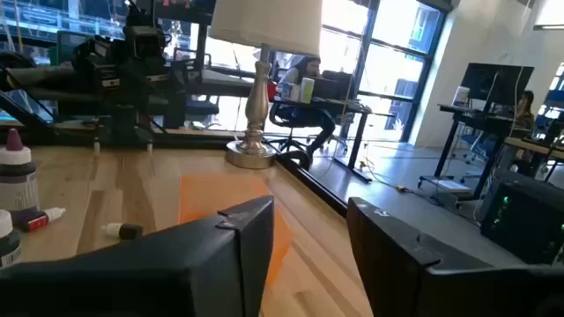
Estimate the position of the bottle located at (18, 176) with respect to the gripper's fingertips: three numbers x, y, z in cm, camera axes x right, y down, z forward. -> (-32.8, 0.1, 22.6)
